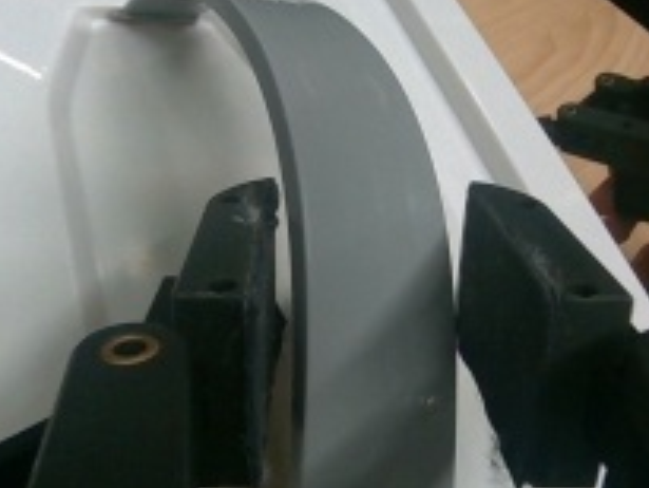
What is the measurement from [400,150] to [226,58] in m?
0.088

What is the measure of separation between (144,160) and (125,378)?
86 millimetres

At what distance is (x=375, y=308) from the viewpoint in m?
0.086

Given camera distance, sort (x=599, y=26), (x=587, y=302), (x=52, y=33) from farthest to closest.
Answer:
(x=599, y=26) → (x=52, y=33) → (x=587, y=302)

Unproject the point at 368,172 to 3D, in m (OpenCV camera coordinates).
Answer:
(0.006, -0.009, 0.091)

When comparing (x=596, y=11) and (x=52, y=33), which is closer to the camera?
(x=52, y=33)

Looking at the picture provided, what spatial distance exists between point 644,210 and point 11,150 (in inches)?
9.32

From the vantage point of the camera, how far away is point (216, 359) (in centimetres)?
7.4

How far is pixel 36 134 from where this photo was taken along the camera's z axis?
0.137 metres

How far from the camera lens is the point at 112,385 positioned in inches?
2.53

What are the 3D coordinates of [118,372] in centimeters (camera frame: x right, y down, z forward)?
(-2.0, 1.2, 6.6)

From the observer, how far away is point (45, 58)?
0.150m

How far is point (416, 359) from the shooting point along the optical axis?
0.291 feet

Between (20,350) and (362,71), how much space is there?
6.8 cm

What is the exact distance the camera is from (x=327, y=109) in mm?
93

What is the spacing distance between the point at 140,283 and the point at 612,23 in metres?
0.457

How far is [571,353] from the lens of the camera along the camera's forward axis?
2.86 inches

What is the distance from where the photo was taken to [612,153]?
0.264m

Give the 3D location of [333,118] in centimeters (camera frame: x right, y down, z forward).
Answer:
(0.1, -1.7, 9.3)

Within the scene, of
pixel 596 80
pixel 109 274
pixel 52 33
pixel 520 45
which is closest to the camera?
pixel 109 274

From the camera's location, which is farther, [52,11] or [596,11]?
[596,11]

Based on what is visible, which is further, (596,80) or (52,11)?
(596,80)

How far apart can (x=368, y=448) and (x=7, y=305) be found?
0.064 meters
